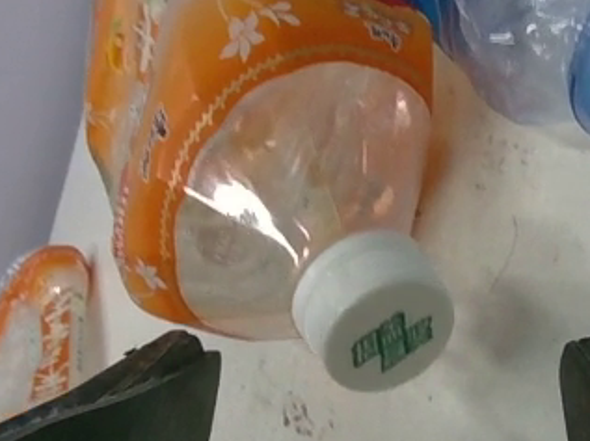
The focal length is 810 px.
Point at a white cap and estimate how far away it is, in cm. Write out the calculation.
Location: (369, 304)
Edge pixels: (327, 247), (418, 372)
Size in pixels = √((418 - 327)² + (372 - 247)²) = 155 px
Actual size ≈ 3.2 cm
Depth = focal length × actual size / size in pixels = 810 × 3.2 / 155 = 16.7 cm
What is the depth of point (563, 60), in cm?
15.2
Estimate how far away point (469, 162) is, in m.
0.21
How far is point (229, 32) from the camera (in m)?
0.18
